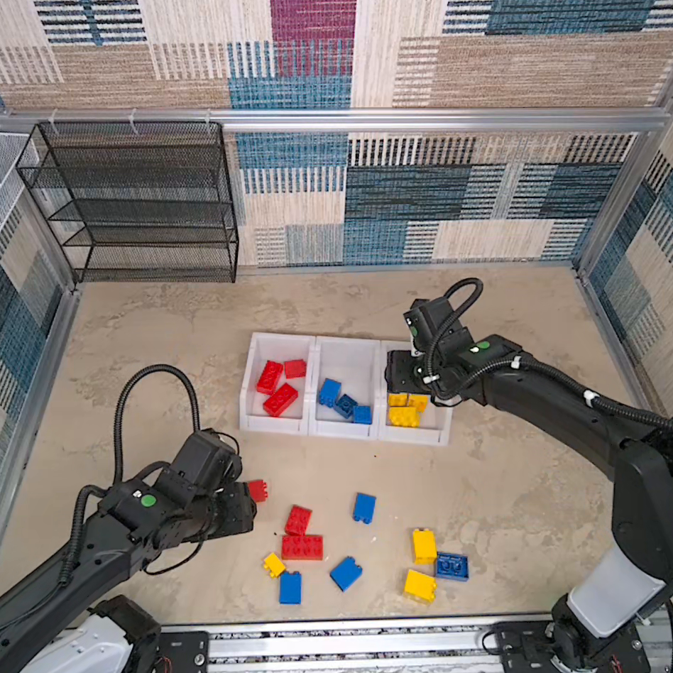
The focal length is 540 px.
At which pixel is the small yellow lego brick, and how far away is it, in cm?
(274, 566), 81.9 cm
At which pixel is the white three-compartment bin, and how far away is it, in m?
(292, 382), 1.020 m
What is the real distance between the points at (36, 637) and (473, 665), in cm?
58.3
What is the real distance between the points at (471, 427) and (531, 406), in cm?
40.7
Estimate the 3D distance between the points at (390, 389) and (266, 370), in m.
0.284
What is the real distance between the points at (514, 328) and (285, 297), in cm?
48.6
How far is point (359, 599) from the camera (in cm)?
80.6
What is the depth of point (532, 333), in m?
1.110
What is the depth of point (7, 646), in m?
0.440
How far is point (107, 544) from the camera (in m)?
0.529
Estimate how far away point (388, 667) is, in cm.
74.7
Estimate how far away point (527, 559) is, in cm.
83.8
